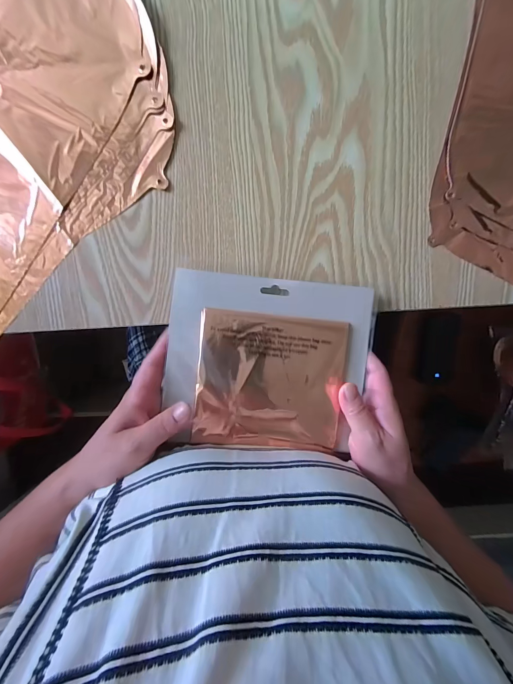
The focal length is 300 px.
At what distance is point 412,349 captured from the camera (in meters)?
0.68

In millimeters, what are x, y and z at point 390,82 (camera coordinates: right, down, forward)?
(128, -247, 283)

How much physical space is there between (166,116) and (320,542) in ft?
1.21

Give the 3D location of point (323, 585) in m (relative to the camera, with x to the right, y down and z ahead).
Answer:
(0.039, 0.139, 0.170)

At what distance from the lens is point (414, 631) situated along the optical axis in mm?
164

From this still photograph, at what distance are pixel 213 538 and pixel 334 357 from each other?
180mm

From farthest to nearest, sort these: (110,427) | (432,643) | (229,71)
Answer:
(229,71) → (110,427) → (432,643)

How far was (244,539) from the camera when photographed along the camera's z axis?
0.599 ft

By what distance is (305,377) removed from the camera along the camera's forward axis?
0.29 meters

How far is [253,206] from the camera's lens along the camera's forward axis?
29.4 centimetres

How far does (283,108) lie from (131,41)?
0.474ft

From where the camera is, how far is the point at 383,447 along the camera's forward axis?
26.1 centimetres

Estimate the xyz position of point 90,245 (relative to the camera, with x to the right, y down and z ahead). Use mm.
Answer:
(-162, -94, 291)

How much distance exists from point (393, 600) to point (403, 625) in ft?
0.04

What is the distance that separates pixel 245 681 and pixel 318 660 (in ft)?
0.12

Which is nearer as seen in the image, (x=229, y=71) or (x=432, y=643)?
(x=432, y=643)

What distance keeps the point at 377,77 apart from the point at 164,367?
13.44 inches

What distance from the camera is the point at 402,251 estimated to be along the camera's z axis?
1.015 feet

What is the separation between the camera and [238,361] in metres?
0.28

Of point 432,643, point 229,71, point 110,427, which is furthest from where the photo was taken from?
point 229,71

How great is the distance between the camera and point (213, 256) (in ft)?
0.98
